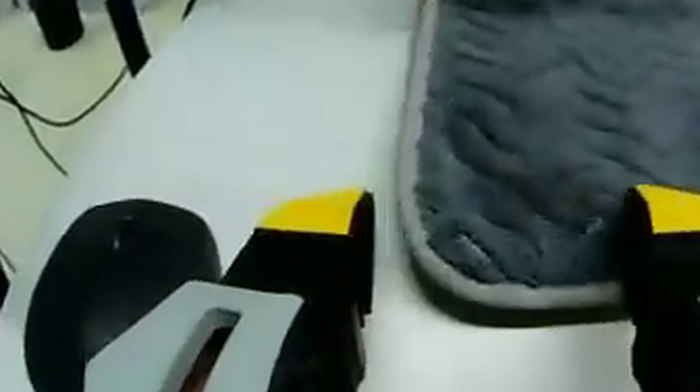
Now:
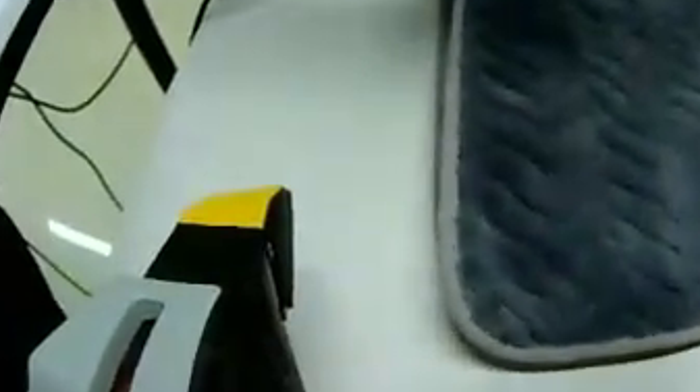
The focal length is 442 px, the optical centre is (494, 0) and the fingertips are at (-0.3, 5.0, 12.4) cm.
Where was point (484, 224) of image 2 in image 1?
[451, 160]
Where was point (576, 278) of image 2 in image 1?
[551, 213]
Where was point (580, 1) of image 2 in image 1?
out of view
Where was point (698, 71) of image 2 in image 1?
[679, 41]
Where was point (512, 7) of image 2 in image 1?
out of view
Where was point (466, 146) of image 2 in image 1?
[435, 95]
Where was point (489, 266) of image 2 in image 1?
[452, 194]
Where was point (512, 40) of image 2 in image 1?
[485, 15]
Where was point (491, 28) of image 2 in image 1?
[465, 6]
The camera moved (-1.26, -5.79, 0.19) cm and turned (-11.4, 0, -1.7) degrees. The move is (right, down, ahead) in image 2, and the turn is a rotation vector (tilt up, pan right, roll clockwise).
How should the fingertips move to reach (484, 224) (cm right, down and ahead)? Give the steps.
Match in image 1: (451, 160)
Lens distortion: too large to triangulate
Depth by eye ~ 14.6 cm
Right of the camera ~ -0.4 cm
Down from the camera ~ 8.2 cm
Offset = (right, down, depth) - fingertips = (-0.4, 8.2, 14.6) - (-0.3, 5.0, 12.4) = (-0.1, 3.2, 2.2) cm
If I closed now, would that point be between the fingertips? no
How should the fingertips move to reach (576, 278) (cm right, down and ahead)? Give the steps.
Match in image 1: (551, 213)
Lens distortion: too large to triangulate
Depth by eye ~ 13.2 cm
Right of the camera ~ 2.9 cm
Down from the camera ~ 9.9 cm
Offset = (right, down, depth) - fingertips = (2.9, 9.9, 13.2) - (-0.3, 5.0, 12.4) = (3.2, 4.9, 0.8) cm
If I closed now, would that point be between the fingertips? no
